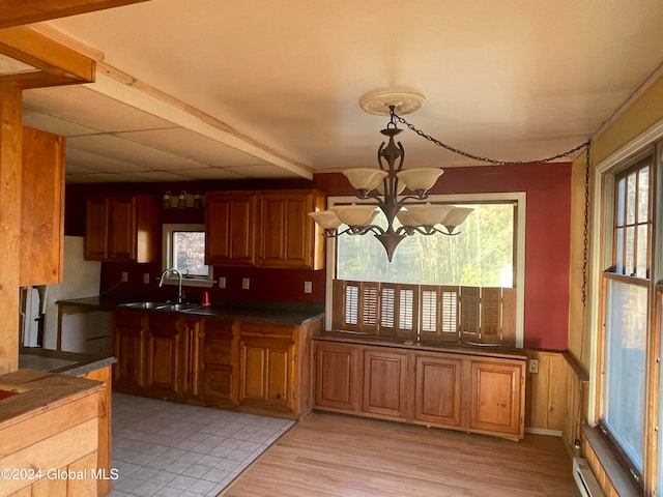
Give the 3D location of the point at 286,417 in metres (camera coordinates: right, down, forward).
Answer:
(-0.41, 1.53, 3.75)

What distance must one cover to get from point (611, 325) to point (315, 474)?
2.13 m

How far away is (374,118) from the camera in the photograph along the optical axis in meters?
2.52

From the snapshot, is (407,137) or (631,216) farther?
(407,137)

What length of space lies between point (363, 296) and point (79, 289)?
3.22 m

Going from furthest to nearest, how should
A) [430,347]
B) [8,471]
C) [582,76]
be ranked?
[430,347] → [582,76] → [8,471]

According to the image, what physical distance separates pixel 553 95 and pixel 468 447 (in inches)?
104

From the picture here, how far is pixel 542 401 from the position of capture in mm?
3561

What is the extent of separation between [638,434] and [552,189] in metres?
2.14

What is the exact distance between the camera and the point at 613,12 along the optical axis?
1357mm

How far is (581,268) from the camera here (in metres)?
3.24

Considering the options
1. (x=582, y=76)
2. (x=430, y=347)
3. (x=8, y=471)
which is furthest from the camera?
(x=430, y=347)

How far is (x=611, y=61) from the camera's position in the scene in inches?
67.1

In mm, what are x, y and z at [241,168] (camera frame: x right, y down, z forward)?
(-797, -714, 3697)

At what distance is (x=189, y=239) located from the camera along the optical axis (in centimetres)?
471

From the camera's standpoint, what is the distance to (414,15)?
1.39 meters

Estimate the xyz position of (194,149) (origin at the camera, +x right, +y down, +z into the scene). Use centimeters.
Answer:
(-97, -70, 295)

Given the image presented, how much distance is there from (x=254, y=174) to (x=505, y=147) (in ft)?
7.33

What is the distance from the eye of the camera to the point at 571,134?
2773mm

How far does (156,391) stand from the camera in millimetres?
4090

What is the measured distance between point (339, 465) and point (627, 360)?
1.95 metres

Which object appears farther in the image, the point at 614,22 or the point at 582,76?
the point at 582,76

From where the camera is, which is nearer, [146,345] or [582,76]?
[582,76]
